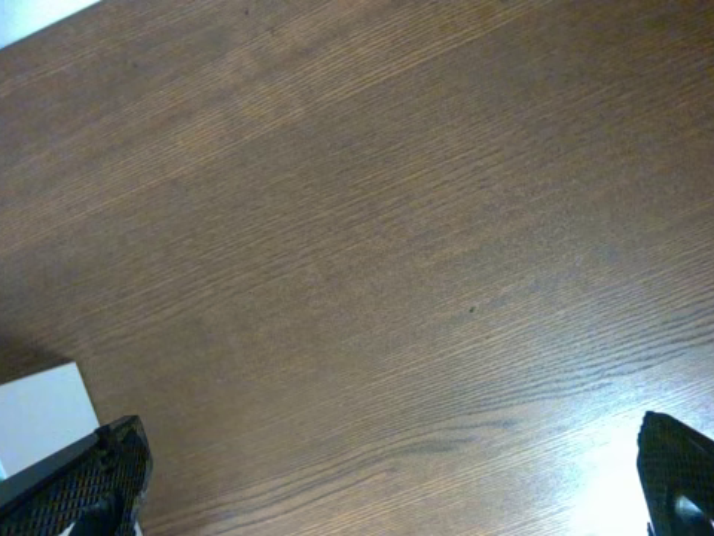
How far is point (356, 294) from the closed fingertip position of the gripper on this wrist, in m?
0.271

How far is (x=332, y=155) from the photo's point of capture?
366 mm

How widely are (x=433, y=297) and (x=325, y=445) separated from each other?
5.53 inches

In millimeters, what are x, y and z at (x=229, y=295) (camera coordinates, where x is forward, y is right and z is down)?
(376, -97, 21)

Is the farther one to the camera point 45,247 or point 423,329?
point 45,247

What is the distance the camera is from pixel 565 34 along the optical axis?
34.6 cm

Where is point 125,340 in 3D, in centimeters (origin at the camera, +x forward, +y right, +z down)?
(38.5, -18.0, 5.6)

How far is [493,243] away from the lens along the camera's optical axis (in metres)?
0.354

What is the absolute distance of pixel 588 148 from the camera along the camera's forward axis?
34.6 cm

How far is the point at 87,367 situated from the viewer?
389mm

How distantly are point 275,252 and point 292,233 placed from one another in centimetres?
1.9

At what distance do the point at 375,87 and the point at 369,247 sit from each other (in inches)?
4.76

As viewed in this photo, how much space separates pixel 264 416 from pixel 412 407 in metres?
0.114

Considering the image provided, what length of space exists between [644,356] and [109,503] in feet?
1.192

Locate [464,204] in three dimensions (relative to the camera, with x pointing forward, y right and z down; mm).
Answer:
(356, 81, -47)

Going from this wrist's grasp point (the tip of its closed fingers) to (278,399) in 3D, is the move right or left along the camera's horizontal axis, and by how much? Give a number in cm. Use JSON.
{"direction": "left", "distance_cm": 6.4}

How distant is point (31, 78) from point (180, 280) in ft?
0.657

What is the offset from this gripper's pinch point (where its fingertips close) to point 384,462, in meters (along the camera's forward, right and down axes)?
(0.270, 0.017, 0.113)

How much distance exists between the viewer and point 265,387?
374 mm

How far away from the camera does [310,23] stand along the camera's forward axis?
366 mm

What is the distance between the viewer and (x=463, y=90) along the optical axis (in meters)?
0.355

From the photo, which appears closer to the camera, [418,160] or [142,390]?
[418,160]

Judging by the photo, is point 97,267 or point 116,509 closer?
point 116,509

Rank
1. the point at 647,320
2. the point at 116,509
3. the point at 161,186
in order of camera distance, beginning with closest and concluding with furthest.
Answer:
the point at 116,509, the point at 647,320, the point at 161,186

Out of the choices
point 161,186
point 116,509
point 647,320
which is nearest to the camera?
point 116,509

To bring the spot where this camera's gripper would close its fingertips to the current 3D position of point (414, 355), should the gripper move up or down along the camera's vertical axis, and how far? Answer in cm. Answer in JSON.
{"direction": "down", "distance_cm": 3.1}

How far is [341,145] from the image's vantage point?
0.365 m
